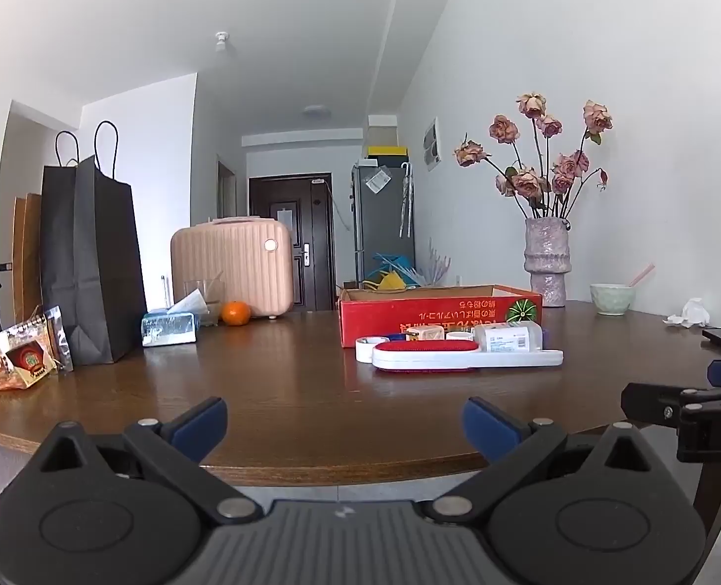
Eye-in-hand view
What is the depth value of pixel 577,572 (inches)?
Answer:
About 1.4 in from the camera.
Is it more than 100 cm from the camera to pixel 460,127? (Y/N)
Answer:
Y
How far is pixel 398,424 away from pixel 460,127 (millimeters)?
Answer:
About 2111 mm.
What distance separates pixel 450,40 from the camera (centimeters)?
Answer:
It's roughly 190.3 cm from the lens.
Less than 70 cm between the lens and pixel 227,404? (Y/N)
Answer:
Y
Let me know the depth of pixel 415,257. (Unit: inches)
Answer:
135.8 in.
